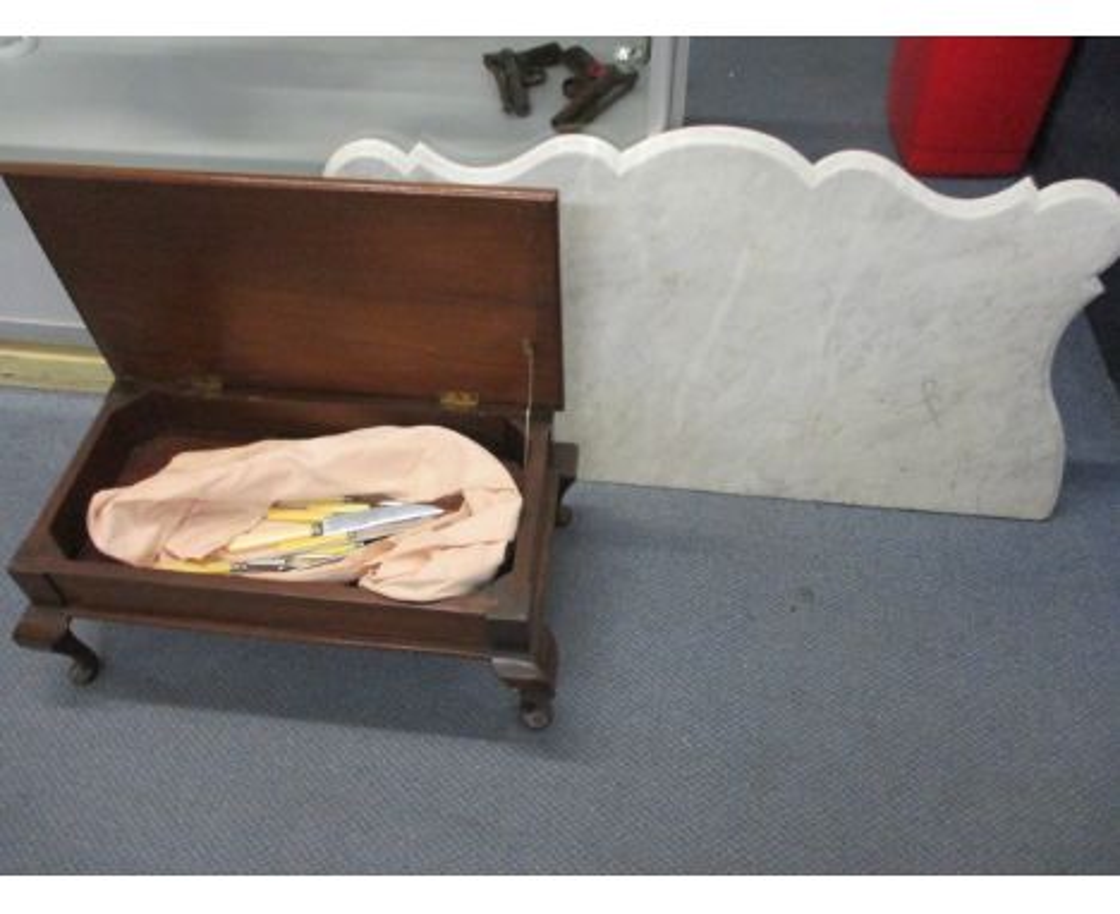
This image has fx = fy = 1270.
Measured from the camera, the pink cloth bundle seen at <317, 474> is 143 centimeters away.
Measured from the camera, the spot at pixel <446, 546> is 134 centimeters away.
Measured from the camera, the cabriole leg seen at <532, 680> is 134 centimeters away.
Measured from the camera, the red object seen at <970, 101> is 195 centimeters away.
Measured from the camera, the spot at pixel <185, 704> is 150 centimeters away.
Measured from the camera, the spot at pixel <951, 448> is 156 centimeters away.
